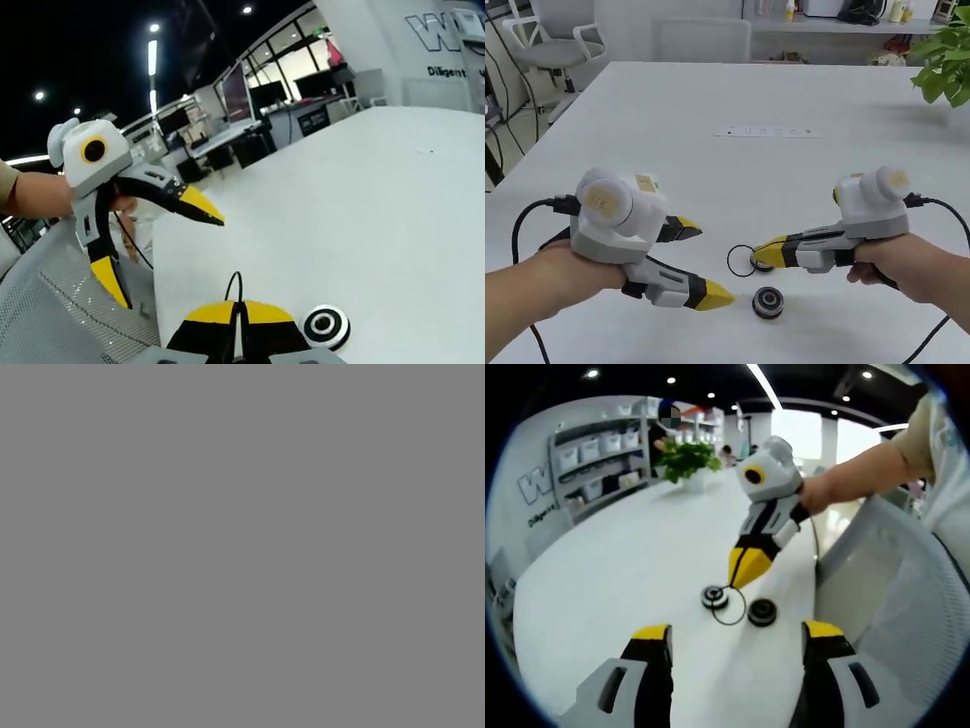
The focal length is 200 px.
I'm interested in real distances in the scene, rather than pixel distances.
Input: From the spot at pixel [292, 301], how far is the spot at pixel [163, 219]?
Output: 44.2 centimeters
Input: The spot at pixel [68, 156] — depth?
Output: 13.5 centimeters
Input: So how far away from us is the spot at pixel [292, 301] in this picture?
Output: 17.3 centimeters
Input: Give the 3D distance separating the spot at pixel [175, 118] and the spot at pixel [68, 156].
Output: 356.3 centimeters
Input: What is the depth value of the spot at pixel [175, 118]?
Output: 336.2 centimeters
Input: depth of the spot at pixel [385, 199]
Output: 24.5 centimeters
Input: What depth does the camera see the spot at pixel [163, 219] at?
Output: 52.3 centimeters
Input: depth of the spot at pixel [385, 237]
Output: 19.1 centimeters
